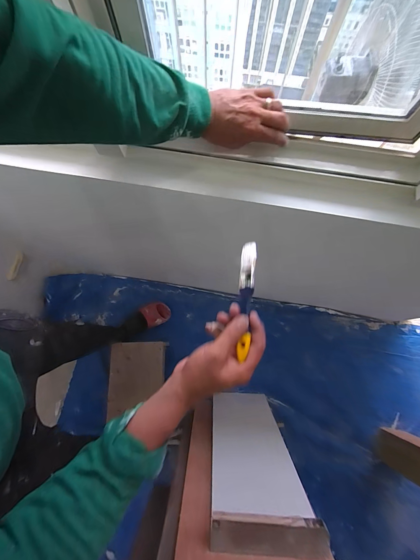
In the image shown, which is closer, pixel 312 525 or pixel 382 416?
pixel 312 525

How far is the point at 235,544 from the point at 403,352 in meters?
1.179

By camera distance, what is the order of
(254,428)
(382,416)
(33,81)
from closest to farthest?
1. (33,81)
2. (254,428)
3. (382,416)

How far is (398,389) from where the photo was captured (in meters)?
1.235

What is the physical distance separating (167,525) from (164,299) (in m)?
0.893

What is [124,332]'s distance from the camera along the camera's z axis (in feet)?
3.492

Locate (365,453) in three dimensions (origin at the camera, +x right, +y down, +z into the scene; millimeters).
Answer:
(706, 790, 1157)

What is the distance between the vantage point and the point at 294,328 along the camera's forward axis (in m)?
1.298

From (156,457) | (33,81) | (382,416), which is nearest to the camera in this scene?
(33,81)

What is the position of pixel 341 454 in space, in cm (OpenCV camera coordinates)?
(59.3, 78.8, 114.8)

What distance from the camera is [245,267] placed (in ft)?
1.281

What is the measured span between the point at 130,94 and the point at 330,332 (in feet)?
4.345

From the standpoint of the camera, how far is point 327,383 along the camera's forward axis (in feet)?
4.092

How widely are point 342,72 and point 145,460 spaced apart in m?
1.105

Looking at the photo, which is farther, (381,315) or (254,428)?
(381,315)

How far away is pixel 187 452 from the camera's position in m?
0.952

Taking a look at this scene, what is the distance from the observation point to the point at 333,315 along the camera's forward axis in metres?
1.308

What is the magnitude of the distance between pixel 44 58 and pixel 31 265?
4.044 ft

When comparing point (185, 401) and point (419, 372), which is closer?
point (185, 401)

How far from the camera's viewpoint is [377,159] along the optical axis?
459mm

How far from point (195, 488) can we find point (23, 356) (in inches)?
24.27

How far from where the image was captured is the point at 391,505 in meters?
1.161

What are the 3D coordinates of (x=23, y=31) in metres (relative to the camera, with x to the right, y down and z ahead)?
(-0.151, -0.201, 0.206)
